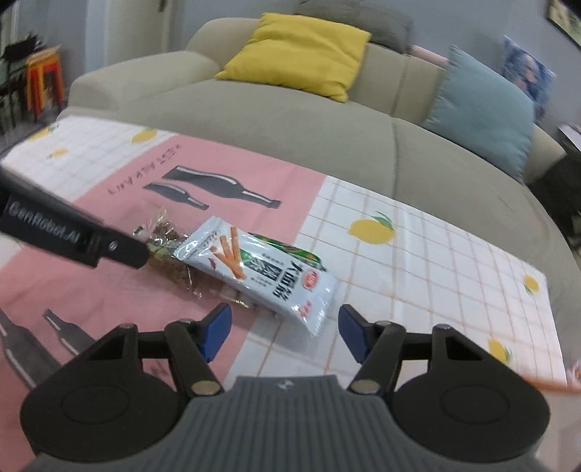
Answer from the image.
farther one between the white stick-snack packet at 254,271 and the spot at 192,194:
The spot at 192,194.
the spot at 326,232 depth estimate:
33 cm.
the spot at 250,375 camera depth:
19 cm.
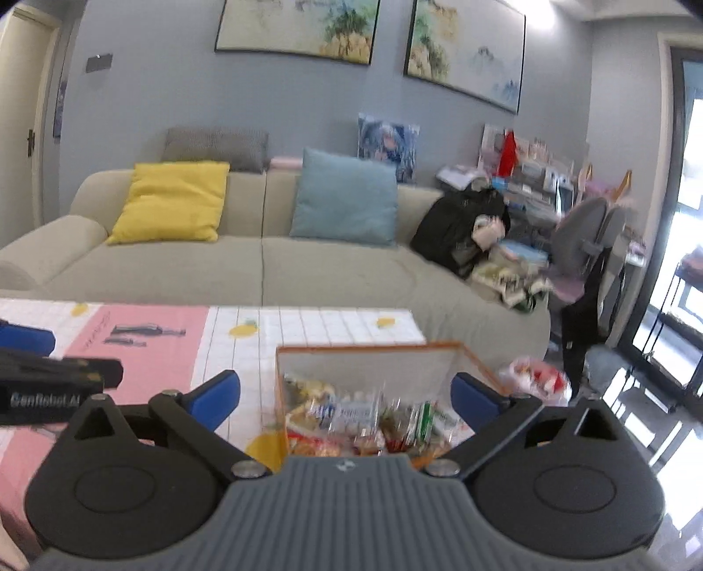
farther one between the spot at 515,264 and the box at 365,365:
The spot at 515,264.
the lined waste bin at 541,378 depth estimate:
97 cm.
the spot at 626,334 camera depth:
159 cm.
